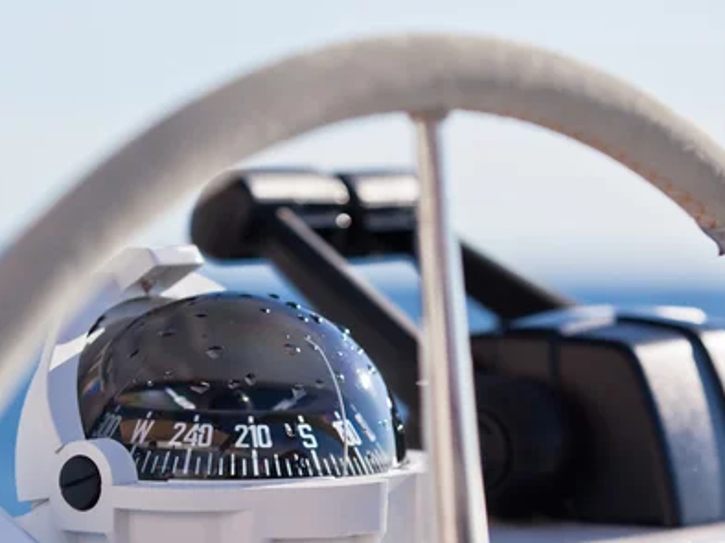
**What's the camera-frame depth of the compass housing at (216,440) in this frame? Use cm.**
85.0 centimetres

